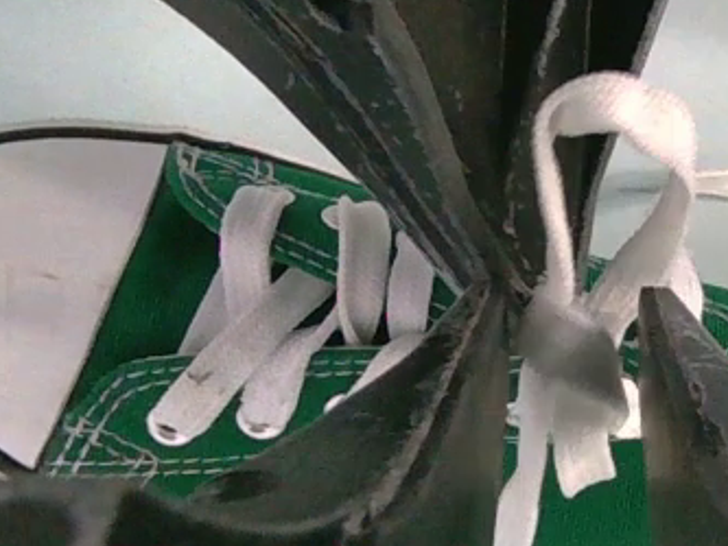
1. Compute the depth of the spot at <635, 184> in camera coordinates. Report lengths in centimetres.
25.5
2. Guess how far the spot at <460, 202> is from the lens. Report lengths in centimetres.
13.7
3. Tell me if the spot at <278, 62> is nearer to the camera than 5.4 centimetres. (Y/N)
N
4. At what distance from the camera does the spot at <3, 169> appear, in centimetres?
21.4
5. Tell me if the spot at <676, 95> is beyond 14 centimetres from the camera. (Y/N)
Y
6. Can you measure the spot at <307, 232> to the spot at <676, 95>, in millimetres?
132
